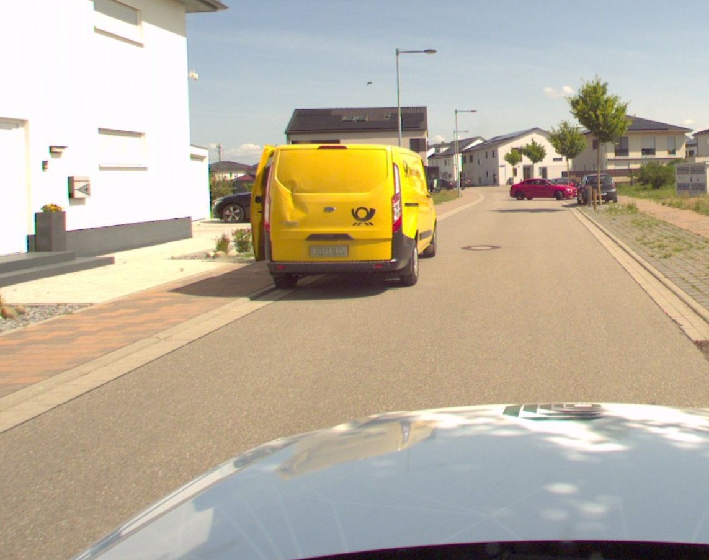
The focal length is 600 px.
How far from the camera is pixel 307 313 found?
7.55 meters

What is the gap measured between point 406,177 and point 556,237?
22.7 feet

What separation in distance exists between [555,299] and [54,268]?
792 centimetres

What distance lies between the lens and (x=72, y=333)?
287 inches

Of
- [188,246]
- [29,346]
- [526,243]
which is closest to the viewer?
[29,346]

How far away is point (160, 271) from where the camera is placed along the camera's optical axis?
1127 cm

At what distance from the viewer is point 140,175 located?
48.3ft

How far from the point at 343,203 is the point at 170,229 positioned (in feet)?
28.5

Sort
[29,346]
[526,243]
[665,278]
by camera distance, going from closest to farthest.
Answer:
[29,346], [665,278], [526,243]

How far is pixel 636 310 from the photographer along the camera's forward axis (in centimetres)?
632

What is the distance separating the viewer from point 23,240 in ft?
40.2

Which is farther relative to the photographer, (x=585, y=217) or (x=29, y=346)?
(x=585, y=217)

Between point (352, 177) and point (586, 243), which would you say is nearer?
point (352, 177)

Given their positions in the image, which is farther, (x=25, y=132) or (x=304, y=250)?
(x=25, y=132)

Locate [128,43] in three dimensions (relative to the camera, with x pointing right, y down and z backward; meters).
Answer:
(-4.55, -4.96, -14.09)

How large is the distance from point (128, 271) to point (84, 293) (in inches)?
76.9

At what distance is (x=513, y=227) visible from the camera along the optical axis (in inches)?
668

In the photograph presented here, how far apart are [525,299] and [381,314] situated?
177cm

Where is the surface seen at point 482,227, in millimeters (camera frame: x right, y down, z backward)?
(3733, -1435, -17644)

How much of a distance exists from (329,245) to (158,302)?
7.00 ft

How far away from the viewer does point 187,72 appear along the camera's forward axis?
52.0 ft

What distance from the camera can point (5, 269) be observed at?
1092 cm

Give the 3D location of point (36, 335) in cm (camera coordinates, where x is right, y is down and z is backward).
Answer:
(-293, 46, -735)
